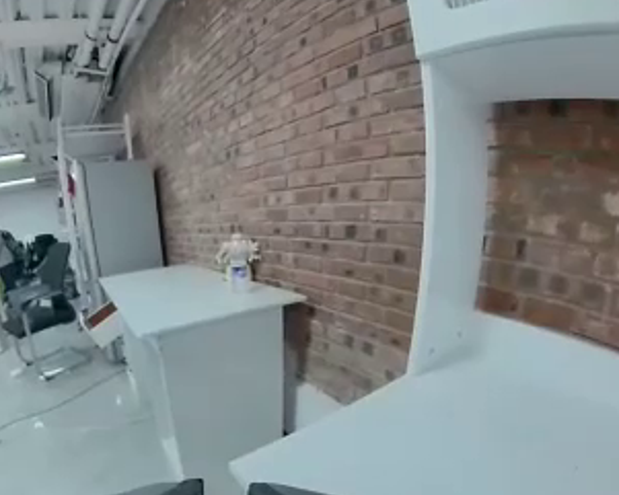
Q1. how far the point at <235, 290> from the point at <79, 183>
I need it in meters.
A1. The distance is about 1.483 m.

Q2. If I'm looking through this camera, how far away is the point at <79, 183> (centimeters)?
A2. Approximately 173.0 cm.

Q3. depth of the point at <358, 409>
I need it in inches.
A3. About 16.1 in.

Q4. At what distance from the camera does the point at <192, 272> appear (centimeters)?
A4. Somewhere near 162.1 cm.

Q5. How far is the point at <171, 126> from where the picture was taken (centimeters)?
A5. It's roughly 190.7 cm from the lens.

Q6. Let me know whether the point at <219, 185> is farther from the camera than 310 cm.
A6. no

